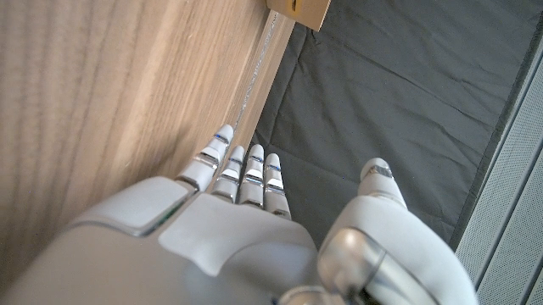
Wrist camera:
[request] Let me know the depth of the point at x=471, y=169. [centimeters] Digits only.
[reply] 66.8
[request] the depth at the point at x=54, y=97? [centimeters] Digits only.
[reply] 7.9
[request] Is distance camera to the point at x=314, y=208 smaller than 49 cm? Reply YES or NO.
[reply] NO
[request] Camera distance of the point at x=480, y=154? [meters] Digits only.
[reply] 0.669
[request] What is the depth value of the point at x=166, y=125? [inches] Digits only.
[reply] 6.3
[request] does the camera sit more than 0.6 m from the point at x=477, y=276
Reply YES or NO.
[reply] YES
